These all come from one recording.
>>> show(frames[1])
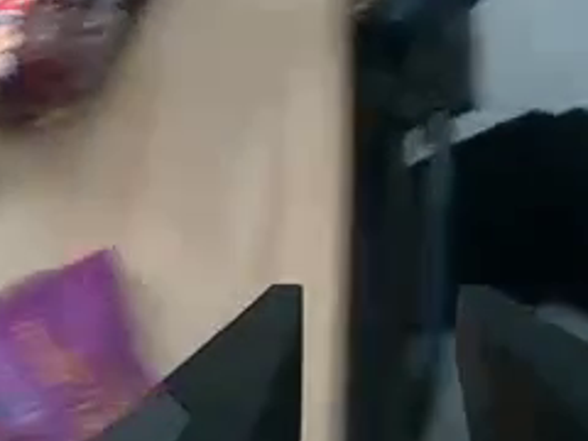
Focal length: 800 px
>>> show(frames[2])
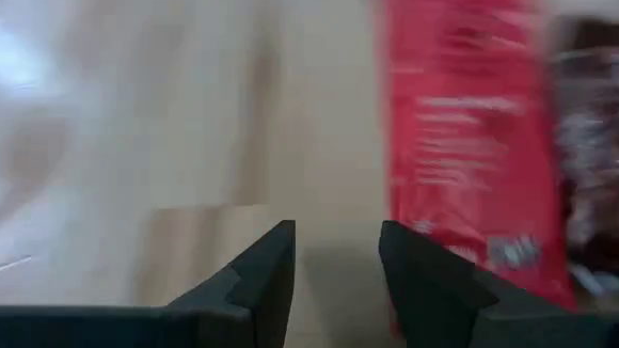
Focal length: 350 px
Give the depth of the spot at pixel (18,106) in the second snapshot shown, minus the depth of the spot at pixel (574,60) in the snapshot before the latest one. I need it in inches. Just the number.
-46.9

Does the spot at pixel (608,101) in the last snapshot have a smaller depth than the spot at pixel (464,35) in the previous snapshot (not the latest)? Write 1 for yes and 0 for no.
1

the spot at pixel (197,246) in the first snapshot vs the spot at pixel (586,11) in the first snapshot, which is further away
spot at pixel (586,11) in the first snapshot

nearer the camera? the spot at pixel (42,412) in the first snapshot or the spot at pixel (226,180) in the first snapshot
spot at pixel (42,412) in the first snapshot

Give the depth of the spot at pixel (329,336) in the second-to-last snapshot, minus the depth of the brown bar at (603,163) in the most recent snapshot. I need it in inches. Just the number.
3.5

